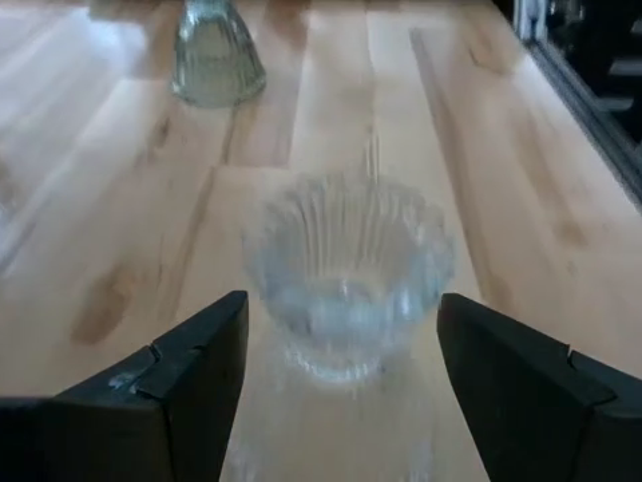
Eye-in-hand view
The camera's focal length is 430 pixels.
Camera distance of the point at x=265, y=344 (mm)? 177 mm.
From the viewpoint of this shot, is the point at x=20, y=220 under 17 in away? Yes.
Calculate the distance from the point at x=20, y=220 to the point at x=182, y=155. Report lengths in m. 0.095 m.
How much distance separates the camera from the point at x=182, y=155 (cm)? 26.6 cm.
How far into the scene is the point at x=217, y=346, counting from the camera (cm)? 7.9 cm.
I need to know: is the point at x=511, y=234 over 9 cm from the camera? Yes.
